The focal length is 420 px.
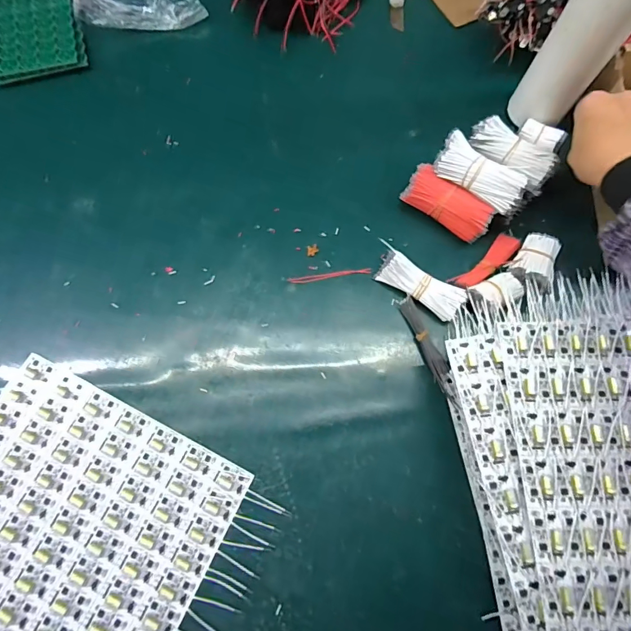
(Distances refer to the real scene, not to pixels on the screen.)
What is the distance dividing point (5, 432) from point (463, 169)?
0.494m

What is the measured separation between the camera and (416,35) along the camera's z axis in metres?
0.517

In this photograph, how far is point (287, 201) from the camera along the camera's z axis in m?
0.462

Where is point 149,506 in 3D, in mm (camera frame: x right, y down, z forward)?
(-143, 163, 380)

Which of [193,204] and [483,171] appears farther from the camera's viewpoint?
[193,204]

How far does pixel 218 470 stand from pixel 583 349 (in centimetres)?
33.0

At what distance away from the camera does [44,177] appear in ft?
1.499

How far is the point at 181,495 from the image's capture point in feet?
1.254

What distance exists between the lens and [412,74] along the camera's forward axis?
1.651 ft

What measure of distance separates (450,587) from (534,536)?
9.7 cm

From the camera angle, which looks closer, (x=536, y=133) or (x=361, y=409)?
(x=361, y=409)

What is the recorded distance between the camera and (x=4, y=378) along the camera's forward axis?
1.338ft

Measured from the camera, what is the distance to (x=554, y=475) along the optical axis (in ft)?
1.043

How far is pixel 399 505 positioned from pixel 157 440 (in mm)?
225

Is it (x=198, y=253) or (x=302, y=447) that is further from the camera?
(x=198, y=253)

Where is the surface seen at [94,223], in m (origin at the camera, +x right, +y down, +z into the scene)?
(-0.237, -0.100, 0.446)

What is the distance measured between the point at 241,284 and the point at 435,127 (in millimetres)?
300

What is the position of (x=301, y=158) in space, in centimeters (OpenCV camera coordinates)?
(-1.7, -18.5, 47.6)

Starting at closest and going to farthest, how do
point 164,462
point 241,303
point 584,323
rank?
point 584,323, point 164,462, point 241,303

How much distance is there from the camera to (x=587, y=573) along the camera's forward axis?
0.993 feet

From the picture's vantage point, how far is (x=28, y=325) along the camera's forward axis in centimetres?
41.8

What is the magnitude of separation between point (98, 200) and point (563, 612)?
54.3 centimetres

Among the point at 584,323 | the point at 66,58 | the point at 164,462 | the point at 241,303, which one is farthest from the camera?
the point at 66,58
